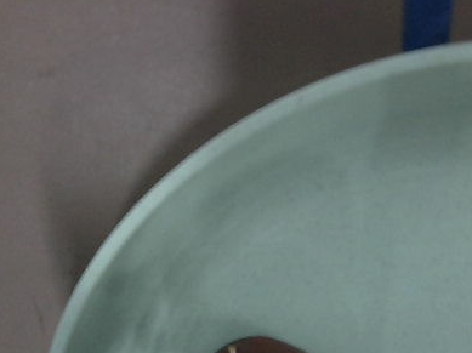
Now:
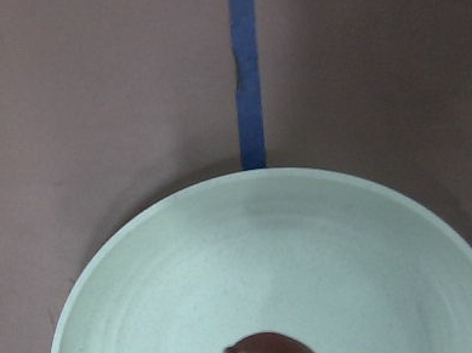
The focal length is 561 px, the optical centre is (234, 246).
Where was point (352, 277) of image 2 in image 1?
out of view
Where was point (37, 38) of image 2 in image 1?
out of view
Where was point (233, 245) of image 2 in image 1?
[370, 195]
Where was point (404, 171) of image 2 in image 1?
out of view
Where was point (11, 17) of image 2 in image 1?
out of view
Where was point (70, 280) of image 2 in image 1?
[71, 253]
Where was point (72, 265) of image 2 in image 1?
[73, 226]
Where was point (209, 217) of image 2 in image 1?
[339, 143]
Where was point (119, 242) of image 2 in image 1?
[175, 190]
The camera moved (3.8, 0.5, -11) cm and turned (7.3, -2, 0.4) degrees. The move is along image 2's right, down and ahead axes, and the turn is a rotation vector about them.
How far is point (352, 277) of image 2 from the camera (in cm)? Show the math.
In image 1: out of view, so can't triangulate
Depth ≈ 24.6 cm
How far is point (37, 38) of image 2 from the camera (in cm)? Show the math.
In image 1: out of view, so can't triangulate
Depth ≈ 22.6 cm
